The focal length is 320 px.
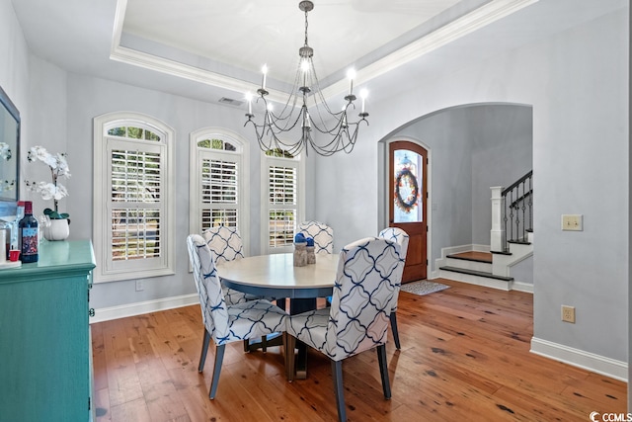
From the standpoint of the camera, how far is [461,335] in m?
3.06

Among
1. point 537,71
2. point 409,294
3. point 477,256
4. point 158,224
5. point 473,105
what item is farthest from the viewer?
point 477,256

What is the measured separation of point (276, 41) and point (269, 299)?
268 centimetres

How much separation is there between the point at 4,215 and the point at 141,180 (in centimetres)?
201

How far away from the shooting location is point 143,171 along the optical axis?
146 inches

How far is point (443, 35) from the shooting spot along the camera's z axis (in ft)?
9.01

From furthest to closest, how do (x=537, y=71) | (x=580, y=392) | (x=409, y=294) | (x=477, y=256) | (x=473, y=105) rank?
1. (x=477, y=256)
2. (x=409, y=294)
3. (x=473, y=105)
4. (x=537, y=71)
5. (x=580, y=392)

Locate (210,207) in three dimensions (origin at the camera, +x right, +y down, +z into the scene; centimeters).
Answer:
(-138, -5, 417)

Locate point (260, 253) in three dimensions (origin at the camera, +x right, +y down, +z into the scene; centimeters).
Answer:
(-81, 62, 462)

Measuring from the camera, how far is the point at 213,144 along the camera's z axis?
427cm

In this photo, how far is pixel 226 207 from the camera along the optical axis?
4.31m

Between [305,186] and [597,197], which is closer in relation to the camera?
[597,197]

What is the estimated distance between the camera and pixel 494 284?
484 cm

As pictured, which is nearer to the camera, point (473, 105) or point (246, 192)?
point (473, 105)

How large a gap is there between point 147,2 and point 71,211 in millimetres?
2177

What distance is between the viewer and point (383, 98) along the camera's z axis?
160 inches

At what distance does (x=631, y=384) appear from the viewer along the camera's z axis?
793 mm

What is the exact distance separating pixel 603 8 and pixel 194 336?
4.23 m

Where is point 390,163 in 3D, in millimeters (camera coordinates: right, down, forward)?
(1171, -744, 4992)

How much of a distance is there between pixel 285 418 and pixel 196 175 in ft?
10.1

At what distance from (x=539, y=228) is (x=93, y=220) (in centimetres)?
434

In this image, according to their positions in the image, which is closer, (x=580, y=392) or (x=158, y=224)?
(x=580, y=392)

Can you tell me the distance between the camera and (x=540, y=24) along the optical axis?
245 cm
